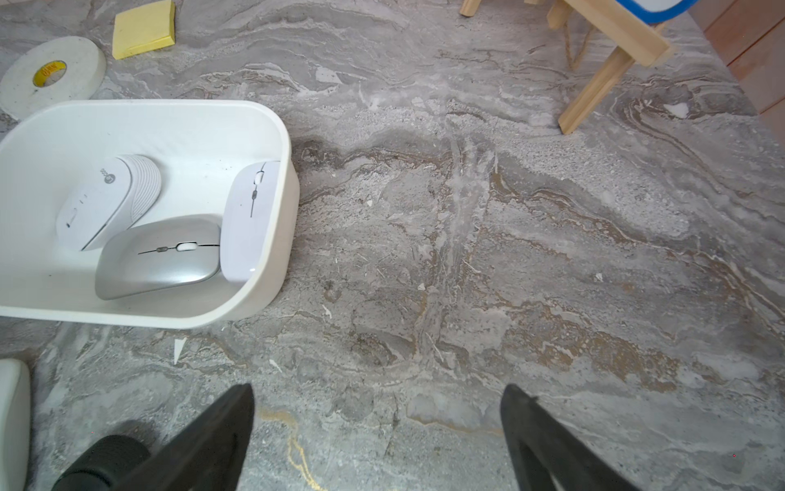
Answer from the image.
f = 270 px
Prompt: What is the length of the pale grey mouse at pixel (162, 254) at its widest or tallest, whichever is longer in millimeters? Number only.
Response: 108

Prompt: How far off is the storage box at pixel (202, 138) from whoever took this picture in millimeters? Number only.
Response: 264

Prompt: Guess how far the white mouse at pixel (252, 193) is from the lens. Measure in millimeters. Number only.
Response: 241

